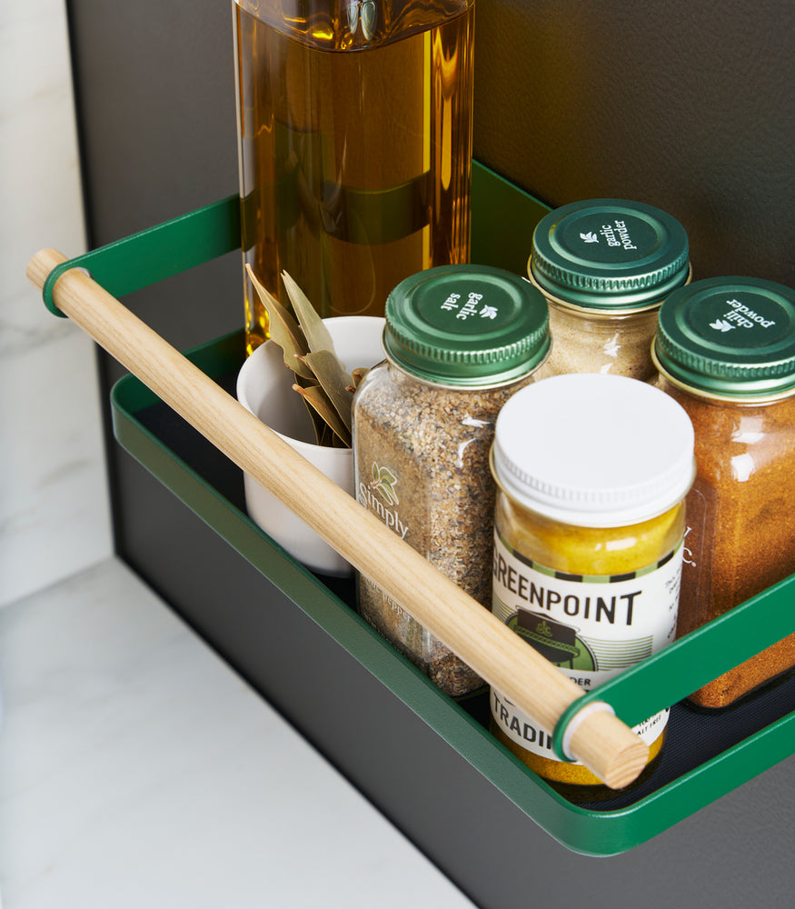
Estimate depth: the garlic powder jar @ (606,283). Answer in centimeters.
50.0 cm or so.
Estimate depth: point (351,217). Answer in centimeters.
57.8 cm or so.
Estimate depth: point (349,529). Answer in centimeters.
47.7 cm or so.
Estimate depth: the green screw-top lid @ (467,325). Answer in centimeters.
49.0 cm or so.
Estimate depth: the wooden dowel handle. Answer in centimeters.
47.8 cm or so.
Estimate depth: the white ceramic cup. Answer in centimeters.
59.4 cm or so.
What distance is point (785,272) from the camera at? Answer in centimeters.
54.4 cm, roughly.
I wonder if the white plastic jar lid @ (594,449) is further away from the camera than point (418,32).
No
